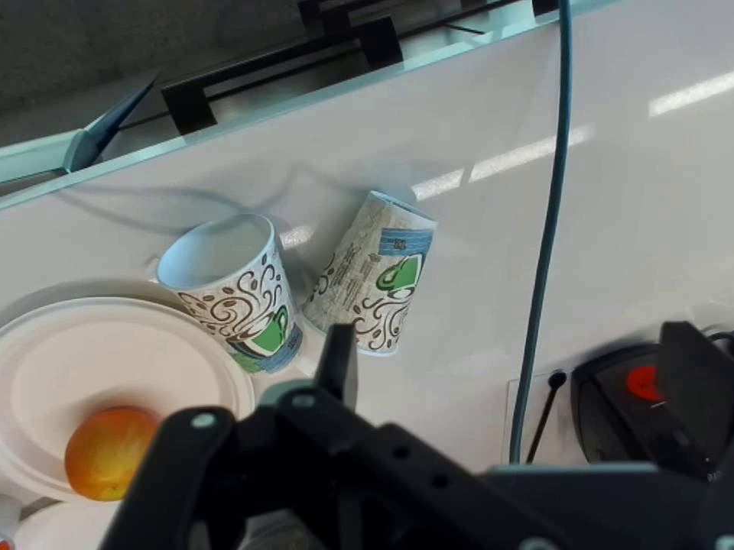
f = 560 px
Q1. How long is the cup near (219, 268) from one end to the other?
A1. Approximately 120 millimetres

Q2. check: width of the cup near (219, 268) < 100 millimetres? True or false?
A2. True

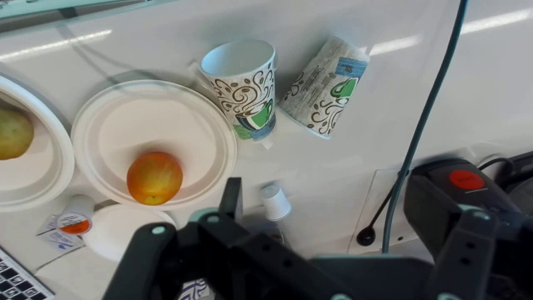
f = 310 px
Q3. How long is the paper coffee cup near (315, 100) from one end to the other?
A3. Approximately 110 millimetres

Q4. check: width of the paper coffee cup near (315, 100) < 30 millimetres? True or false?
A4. False

